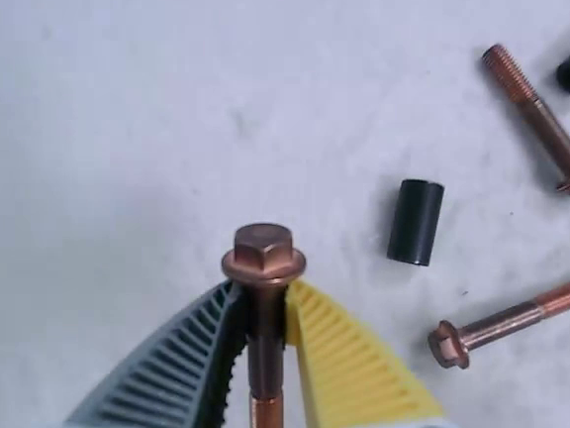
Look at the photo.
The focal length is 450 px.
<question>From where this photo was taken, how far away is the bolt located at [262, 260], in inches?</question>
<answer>4.5 inches</answer>
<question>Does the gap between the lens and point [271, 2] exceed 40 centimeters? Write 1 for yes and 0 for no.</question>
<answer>0</answer>
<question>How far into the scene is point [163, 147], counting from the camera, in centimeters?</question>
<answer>22.6 centimeters</answer>
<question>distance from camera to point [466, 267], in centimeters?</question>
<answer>20.6 centimeters</answer>
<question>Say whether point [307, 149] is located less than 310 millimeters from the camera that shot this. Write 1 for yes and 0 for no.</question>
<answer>1</answer>
